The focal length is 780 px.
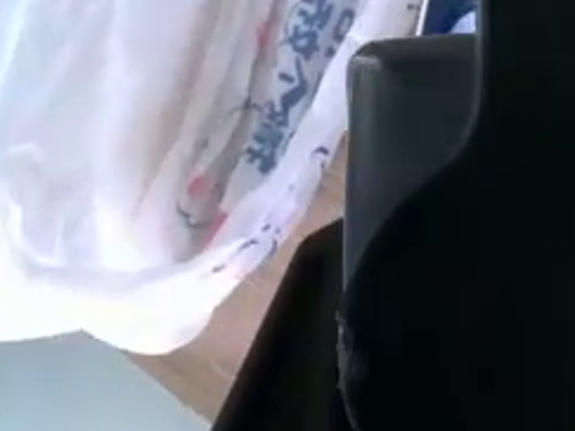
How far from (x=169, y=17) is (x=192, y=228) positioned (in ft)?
0.38

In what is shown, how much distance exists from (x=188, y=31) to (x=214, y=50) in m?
0.02

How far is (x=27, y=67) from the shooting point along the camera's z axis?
416 mm

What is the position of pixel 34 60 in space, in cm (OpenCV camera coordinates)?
(-12.4, -7.7, 41.8)

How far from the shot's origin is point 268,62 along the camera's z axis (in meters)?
0.42

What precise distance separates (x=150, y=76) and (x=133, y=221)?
3.19 inches

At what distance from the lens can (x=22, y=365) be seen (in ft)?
7.48

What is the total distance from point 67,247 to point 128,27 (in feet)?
0.41

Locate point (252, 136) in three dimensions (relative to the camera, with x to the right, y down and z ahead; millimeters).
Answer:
(-17, -41, 422)

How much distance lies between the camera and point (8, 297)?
367 millimetres

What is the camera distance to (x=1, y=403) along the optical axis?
91.88 inches

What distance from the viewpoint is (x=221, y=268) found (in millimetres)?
355

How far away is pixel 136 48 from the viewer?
1.471ft

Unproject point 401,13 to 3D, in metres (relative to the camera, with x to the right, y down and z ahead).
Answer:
(0.053, -0.092, 0.358)

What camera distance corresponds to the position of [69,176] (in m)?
0.45

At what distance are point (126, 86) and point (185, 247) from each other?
0.10 m

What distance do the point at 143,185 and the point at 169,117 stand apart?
4.1 cm

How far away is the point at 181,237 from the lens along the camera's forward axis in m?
0.43
